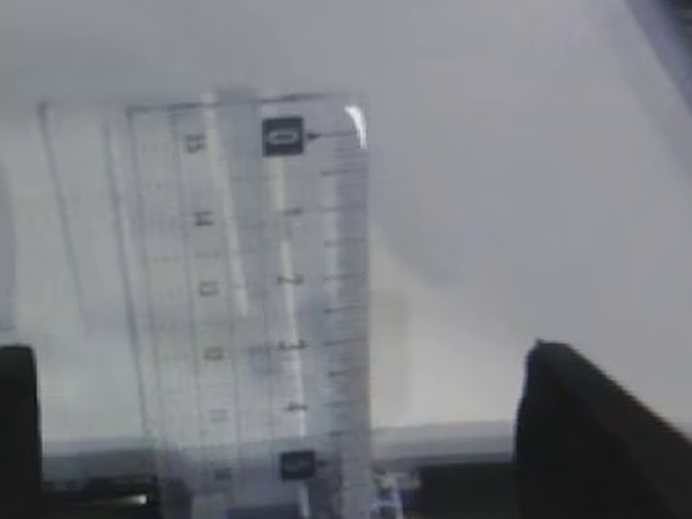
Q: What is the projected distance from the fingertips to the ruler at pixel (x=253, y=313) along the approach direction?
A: 2.3 cm
